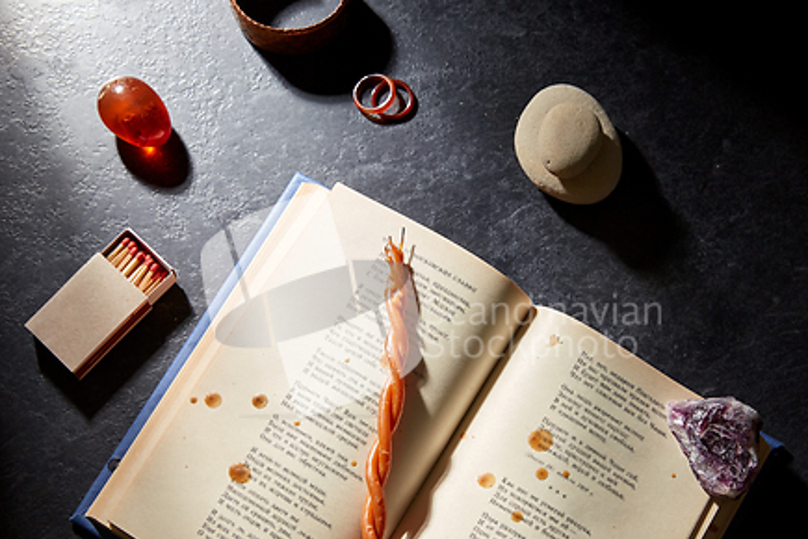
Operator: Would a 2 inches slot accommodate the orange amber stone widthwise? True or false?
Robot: True
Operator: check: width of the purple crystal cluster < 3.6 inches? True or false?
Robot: True
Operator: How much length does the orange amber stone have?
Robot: 1.7 inches
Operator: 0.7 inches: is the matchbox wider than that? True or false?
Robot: True
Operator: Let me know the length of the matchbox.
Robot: 2.7 inches
